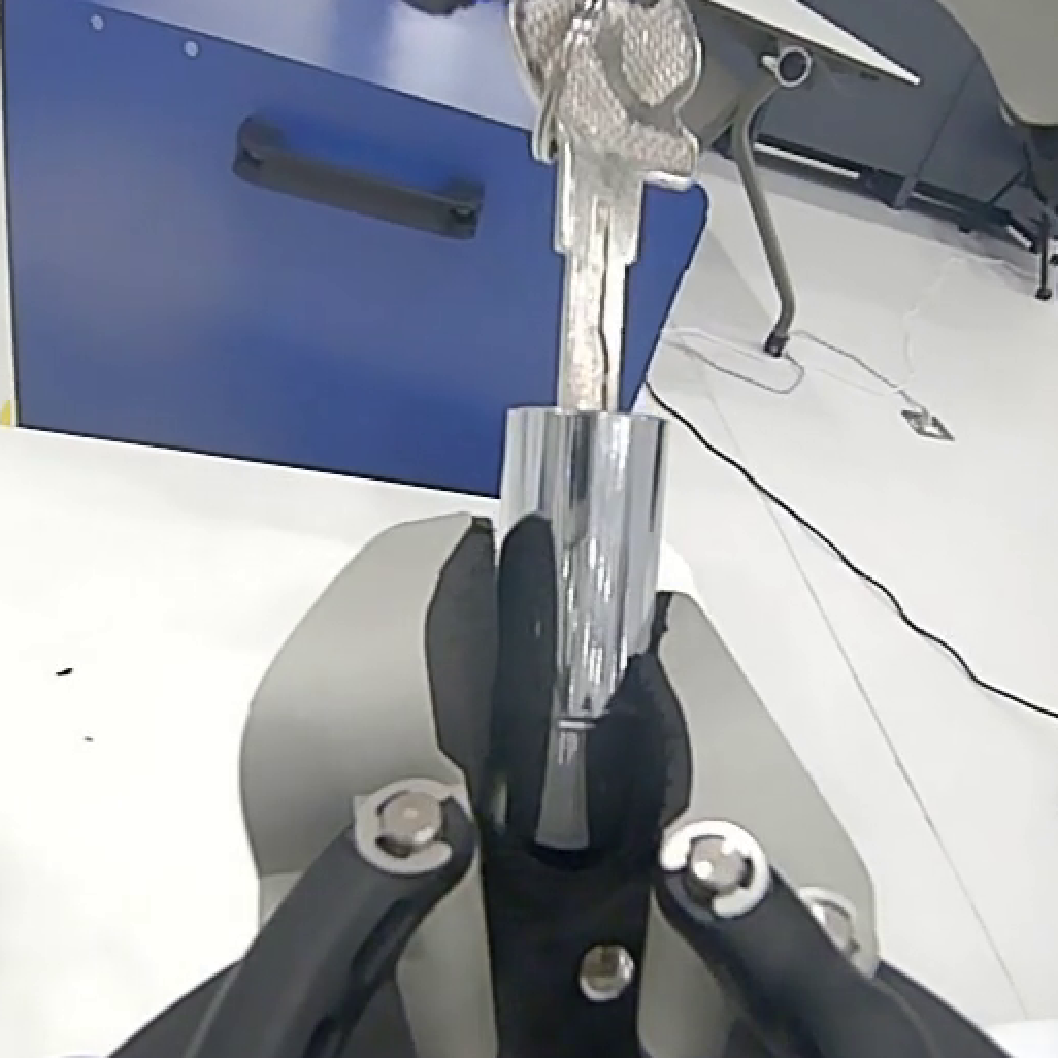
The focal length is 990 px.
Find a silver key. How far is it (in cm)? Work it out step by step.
Pixel: (601, 19)
Edge pixels: (548, 159), (693, 141)
Size in pixels = sqrt((693 - 548)^2 + (159 - 141)^2) = 146 px
Real size: about 1.7 cm
Depth = focal length * real size / size in pixels = 990 * 1.7 / 146 = 11.5 cm
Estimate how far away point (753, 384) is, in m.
2.529
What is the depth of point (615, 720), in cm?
11.0
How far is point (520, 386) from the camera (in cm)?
66.1
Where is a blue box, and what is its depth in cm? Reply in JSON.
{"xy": [281, 192], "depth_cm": 57.6}
